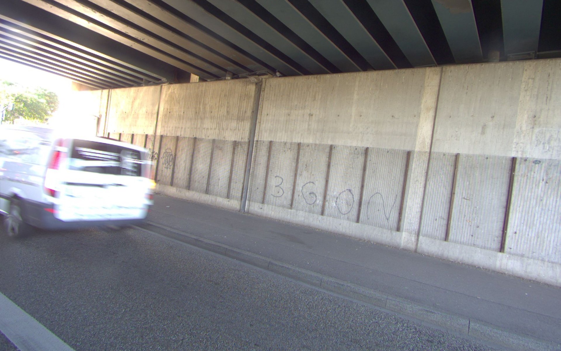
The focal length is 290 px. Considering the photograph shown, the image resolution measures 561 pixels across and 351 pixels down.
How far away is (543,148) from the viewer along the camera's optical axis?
602 cm

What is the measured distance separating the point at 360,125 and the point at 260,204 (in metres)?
4.01

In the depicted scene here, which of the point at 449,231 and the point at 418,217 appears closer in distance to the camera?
the point at 449,231

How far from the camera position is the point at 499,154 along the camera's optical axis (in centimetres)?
637

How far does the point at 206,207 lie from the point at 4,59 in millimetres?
13548

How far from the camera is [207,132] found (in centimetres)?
1107

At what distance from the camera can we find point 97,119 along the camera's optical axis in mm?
15166

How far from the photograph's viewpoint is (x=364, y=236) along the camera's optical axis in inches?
307

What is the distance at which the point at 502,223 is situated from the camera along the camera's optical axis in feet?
20.7

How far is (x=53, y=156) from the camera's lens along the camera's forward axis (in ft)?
14.4

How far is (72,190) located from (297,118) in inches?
249

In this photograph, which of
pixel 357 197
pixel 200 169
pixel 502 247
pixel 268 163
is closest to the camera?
pixel 502 247

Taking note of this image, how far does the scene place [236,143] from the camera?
33.7 ft

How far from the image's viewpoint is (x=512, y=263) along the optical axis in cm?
616

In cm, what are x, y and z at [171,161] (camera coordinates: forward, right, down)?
(1204, -463, -87)

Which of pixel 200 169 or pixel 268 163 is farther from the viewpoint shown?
pixel 200 169

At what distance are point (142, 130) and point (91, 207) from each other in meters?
9.65

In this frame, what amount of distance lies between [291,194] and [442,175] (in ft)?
13.7

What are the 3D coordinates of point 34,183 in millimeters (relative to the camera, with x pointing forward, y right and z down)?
(4451, -3824, 9)

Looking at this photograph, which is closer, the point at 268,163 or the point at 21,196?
the point at 21,196

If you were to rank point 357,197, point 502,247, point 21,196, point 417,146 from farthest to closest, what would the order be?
point 357,197, point 417,146, point 502,247, point 21,196

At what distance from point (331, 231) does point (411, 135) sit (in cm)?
328

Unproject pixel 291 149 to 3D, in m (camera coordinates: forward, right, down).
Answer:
(9.09, 0.30, -1.03)
